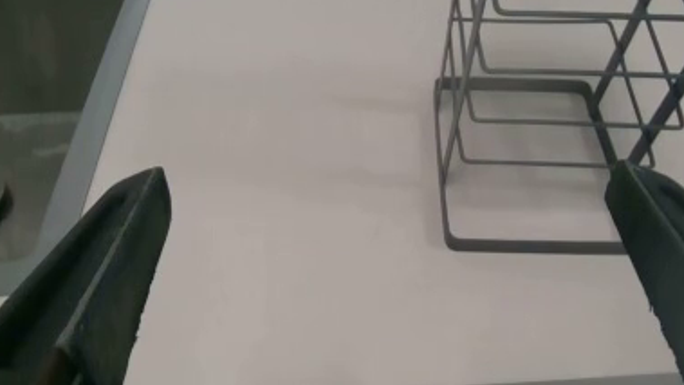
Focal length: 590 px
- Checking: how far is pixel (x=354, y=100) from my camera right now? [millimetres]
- 411 millimeters
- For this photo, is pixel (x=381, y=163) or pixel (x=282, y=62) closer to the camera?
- Pixel (x=381, y=163)
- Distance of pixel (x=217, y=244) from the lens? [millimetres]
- 328 millimeters
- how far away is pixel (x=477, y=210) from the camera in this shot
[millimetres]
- 341 millimeters
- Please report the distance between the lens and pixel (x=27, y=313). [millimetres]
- 84 millimeters
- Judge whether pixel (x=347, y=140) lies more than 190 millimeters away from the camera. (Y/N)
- Y
